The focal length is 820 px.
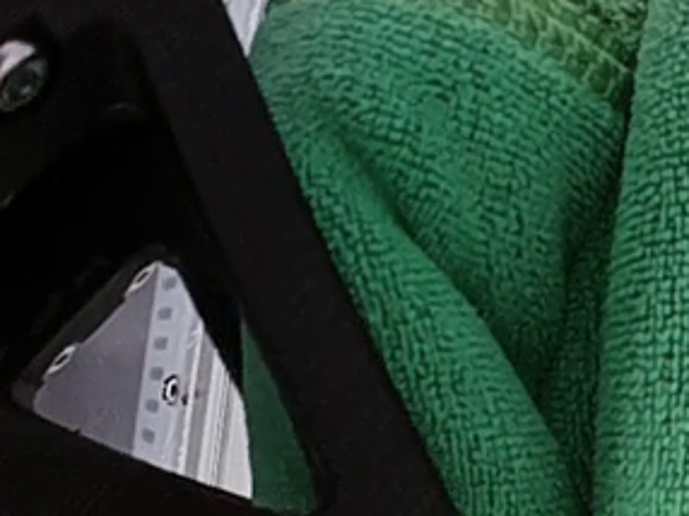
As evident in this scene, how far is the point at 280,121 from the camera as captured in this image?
0.271 ft

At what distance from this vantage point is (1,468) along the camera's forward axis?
0.066m

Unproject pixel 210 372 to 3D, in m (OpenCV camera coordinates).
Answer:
(-0.040, 0.034, 0.244)

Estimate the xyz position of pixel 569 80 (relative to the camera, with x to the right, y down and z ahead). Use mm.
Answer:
(23, -19, 82)

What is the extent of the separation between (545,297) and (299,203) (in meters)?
0.030

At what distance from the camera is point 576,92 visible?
8.3 centimetres

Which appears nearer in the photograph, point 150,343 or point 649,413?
point 649,413

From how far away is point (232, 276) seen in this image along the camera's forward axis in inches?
2.88

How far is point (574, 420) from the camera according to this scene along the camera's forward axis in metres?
0.085

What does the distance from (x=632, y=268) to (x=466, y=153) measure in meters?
0.020

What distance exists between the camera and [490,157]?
8.1 cm

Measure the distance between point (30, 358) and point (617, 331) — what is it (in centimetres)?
8.5

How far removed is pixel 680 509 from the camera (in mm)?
67

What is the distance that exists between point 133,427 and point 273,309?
248 millimetres

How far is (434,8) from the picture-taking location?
81mm

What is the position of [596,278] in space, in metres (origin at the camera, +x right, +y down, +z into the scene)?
(0.028, 0.002, 0.087)

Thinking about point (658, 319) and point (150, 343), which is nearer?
point (658, 319)

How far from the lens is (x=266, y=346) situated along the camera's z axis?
0.072m

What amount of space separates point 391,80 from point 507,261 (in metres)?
0.022

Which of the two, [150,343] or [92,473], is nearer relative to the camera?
[92,473]
